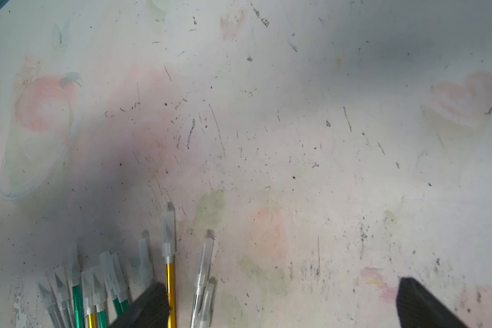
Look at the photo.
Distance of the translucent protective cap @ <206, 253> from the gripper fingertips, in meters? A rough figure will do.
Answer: about 0.18 m
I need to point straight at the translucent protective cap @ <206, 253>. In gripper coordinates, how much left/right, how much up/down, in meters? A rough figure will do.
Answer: left 0.07 m and down 0.12 m
